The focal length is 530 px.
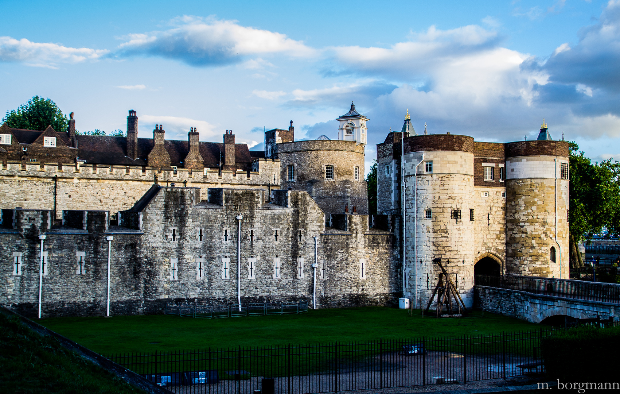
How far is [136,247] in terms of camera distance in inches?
1218

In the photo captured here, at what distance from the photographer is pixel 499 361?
2225cm

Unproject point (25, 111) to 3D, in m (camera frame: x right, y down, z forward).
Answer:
(-36.15, -10.85, 67.44)

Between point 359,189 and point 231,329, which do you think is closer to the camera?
point 231,329

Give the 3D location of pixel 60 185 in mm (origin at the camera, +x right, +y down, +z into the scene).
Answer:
(-19188, -856, 40875)

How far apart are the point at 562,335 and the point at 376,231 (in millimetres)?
19481

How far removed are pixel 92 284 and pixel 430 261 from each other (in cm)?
2076

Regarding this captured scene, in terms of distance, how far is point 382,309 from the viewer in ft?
117

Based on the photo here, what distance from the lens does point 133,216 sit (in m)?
31.9

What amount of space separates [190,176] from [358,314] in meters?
20.4

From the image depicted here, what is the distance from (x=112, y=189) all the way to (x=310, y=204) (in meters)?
17.4

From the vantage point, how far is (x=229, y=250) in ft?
109

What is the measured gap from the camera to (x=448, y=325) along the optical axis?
29.6m

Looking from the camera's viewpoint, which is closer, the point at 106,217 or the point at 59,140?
the point at 106,217

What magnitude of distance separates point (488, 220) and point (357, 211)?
42.6 feet

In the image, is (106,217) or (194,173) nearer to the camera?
(106,217)

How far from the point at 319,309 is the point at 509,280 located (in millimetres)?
12590

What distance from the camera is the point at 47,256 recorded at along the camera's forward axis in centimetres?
2864

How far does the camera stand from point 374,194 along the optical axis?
68750 mm

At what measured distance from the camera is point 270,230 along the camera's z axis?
34.2 meters

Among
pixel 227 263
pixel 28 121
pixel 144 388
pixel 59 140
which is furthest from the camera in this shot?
pixel 28 121

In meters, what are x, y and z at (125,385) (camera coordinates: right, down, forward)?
(-5.15, 5.23, 14.79)

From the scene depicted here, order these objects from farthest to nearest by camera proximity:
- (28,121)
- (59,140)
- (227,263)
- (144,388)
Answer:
(28,121)
(59,140)
(227,263)
(144,388)
